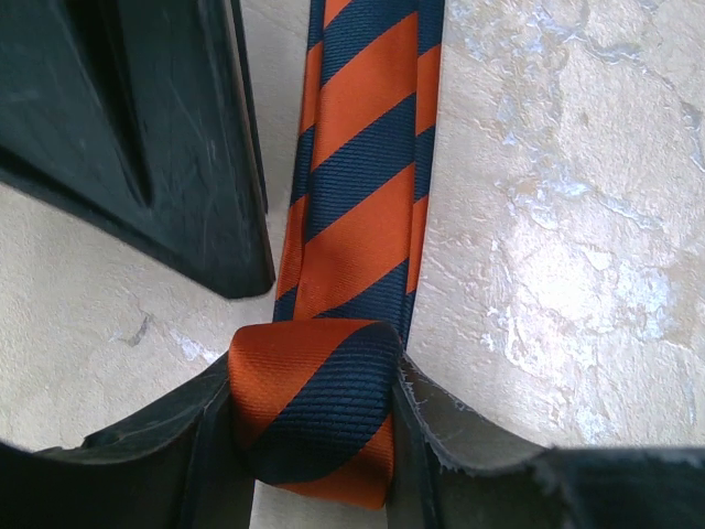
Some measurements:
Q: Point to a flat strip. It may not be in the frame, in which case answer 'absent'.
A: <362, 165>
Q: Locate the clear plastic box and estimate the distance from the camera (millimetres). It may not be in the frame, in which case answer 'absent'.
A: absent
